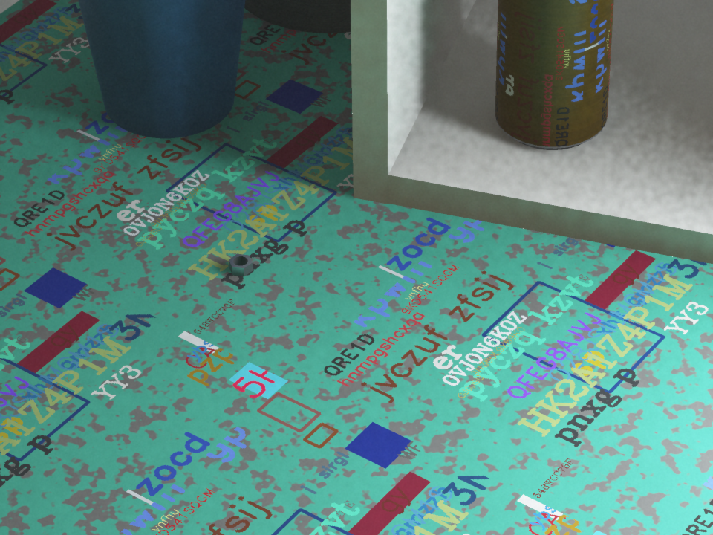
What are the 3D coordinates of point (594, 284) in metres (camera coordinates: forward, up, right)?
(1.274, -0.008, 0.107)

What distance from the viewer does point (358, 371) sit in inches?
48.41

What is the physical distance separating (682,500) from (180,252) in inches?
10.67

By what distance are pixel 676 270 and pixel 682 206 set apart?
31 millimetres

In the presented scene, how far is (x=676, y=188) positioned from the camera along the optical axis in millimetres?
1300

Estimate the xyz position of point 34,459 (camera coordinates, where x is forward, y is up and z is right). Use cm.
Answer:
(118.9, -8.1, -13.6)

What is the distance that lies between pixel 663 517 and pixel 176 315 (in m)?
0.24

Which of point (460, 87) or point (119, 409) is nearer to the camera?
point (119, 409)

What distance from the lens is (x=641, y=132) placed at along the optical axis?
4.374ft

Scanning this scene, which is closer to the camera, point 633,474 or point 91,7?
point 633,474

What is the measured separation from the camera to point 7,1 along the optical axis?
2.71 m

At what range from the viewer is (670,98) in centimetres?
135.4

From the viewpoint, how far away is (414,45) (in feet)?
4.30

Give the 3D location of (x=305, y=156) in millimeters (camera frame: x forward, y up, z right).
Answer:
(1350, 53, -24)

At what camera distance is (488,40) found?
139.3cm

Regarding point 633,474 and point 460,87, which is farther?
point 460,87

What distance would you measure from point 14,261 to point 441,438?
22.7cm

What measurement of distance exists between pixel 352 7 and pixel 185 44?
102 mm

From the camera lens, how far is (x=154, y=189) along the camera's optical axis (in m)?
1.33

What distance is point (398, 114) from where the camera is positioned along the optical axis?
1.31 metres

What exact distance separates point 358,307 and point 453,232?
0.07 m
